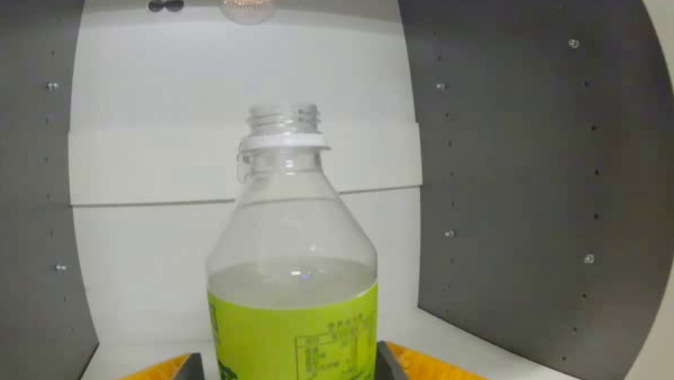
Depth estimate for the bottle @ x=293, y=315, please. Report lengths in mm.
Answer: 106
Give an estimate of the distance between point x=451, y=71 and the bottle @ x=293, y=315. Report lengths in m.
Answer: 0.33
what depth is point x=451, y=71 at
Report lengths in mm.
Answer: 342
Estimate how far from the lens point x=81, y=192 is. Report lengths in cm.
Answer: 27
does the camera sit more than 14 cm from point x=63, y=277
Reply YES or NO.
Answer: YES
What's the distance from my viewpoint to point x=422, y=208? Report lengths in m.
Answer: 0.41
